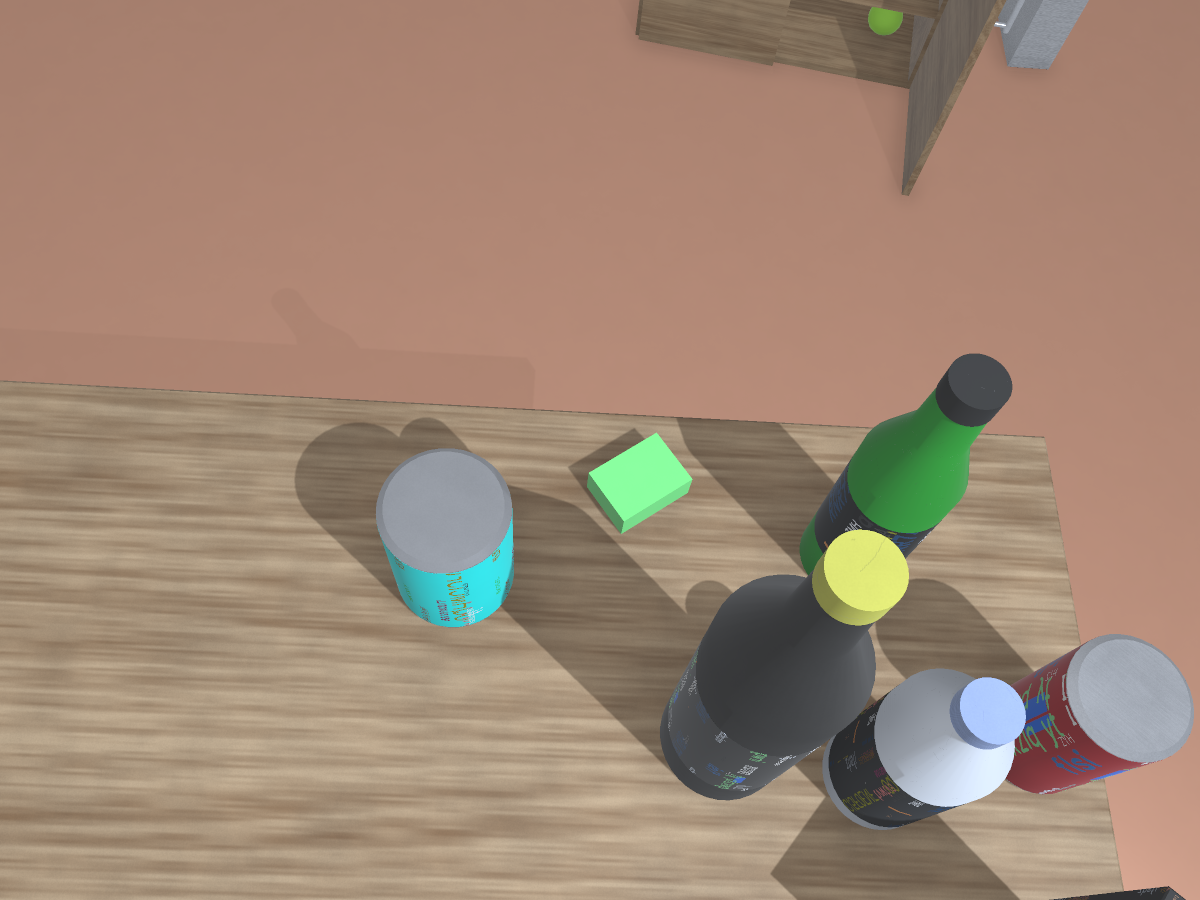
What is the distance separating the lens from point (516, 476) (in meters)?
0.704

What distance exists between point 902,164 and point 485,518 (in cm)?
175.5

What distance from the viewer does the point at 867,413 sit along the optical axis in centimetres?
183.1

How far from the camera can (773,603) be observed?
0.436 metres

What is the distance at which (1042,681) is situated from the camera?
22.66 inches

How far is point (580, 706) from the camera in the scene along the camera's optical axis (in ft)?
2.100

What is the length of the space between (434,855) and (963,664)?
34.4 cm

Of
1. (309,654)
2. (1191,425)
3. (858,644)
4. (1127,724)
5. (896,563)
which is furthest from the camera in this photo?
(1191,425)

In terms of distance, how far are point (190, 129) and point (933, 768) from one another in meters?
1.933

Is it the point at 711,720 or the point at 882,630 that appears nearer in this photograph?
the point at 711,720

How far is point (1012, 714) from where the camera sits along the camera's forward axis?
0.475 metres

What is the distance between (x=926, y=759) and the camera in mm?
502

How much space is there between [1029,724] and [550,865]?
27.9 centimetres

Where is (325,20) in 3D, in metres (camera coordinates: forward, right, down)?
(2.153, -0.561, -0.877)

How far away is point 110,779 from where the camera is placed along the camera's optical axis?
0.605 meters

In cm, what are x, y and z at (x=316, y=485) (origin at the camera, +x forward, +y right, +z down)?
(69.2, -18.6, 2.3)

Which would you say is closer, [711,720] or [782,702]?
[782,702]
